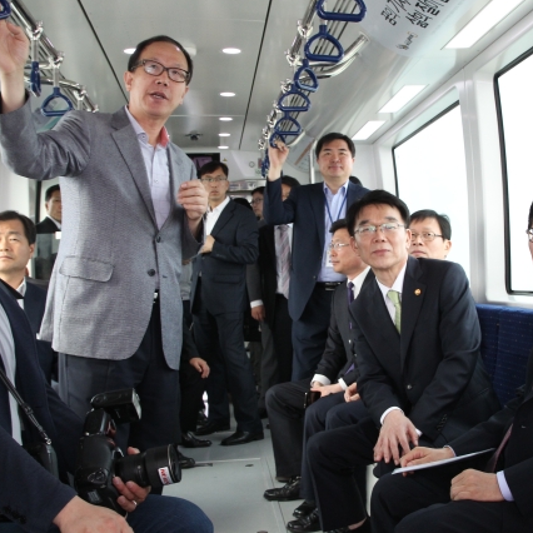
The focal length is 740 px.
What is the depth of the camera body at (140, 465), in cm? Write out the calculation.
Endpoints: (124, 389), (124, 515)
Physical size ≈ 31.0 cm
Apparent size = 515 − 389 = 126 px
Distance = focal length × physical size ÷ apparent size = 740 × 31.0 ÷ 126 = 182.1 cm
